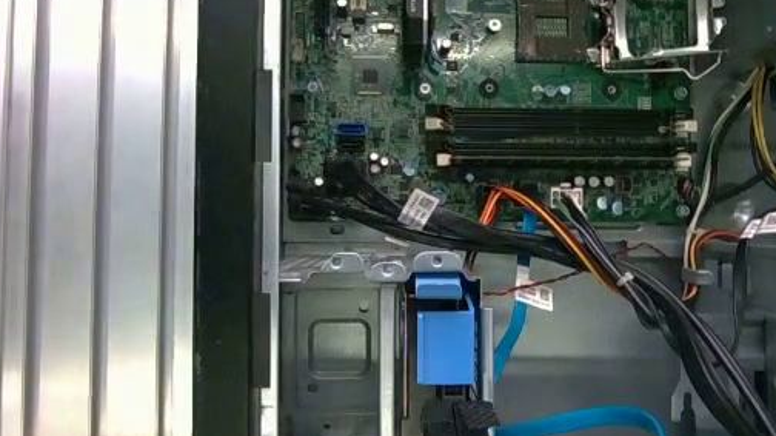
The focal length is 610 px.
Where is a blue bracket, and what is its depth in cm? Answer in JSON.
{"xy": [447, 332], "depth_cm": 22.0}
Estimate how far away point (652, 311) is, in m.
0.305
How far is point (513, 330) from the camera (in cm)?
30.7
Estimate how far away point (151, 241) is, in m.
0.372
